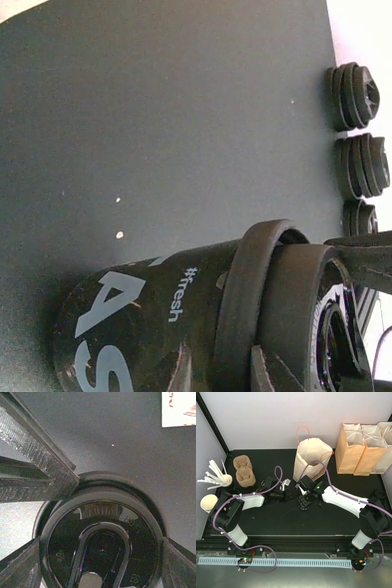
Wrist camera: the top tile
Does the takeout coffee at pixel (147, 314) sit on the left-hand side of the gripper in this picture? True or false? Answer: true
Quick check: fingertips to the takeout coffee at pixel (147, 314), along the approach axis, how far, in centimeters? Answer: 2.4 centimeters
